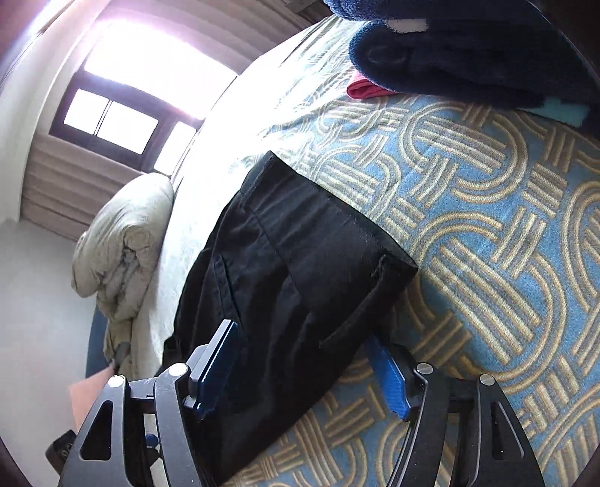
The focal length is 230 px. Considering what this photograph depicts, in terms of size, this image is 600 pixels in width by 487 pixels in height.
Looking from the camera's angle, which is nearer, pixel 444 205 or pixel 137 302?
pixel 444 205

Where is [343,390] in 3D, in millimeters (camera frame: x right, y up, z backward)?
(21, -64, -101)

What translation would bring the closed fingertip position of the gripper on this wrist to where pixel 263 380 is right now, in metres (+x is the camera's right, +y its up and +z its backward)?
(-0.025, -0.038, -0.001)

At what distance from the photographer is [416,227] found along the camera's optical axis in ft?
0.323

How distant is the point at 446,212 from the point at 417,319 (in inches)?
1.95

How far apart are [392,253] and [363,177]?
0.067m

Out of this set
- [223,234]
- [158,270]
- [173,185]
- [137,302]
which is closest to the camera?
[223,234]

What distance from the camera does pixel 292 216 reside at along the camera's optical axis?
0.151 m

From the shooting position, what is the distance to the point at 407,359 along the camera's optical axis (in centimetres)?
7.7

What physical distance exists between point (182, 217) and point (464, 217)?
0.708 m

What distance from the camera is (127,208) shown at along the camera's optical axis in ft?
2.531

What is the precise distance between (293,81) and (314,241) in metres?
0.372

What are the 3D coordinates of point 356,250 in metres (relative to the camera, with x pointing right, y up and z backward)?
(0.025, 0.005, -0.105)

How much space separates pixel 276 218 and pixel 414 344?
0.121 m

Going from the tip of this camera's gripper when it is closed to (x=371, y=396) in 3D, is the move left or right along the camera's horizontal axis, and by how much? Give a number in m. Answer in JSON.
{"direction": "right", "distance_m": 0.031}

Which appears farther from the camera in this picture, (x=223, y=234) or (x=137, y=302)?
(x=137, y=302)

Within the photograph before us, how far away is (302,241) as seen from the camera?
13.4 cm

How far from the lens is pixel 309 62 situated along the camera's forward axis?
0.312 meters

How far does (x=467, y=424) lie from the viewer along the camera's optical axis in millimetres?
48

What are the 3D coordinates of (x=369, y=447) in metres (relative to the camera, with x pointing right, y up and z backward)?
(0.031, -0.085, -0.077)

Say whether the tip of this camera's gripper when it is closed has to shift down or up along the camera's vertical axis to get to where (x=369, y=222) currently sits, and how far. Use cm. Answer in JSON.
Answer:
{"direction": "up", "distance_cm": 5.6}

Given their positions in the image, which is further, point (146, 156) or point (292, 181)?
point (146, 156)

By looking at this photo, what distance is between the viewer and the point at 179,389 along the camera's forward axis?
0.061m

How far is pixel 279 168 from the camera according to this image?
185 mm

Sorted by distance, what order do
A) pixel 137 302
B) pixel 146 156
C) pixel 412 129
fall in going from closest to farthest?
pixel 412 129 < pixel 137 302 < pixel 146 156

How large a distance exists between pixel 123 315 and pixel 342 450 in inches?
51.07

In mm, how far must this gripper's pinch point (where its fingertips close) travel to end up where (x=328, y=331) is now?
26
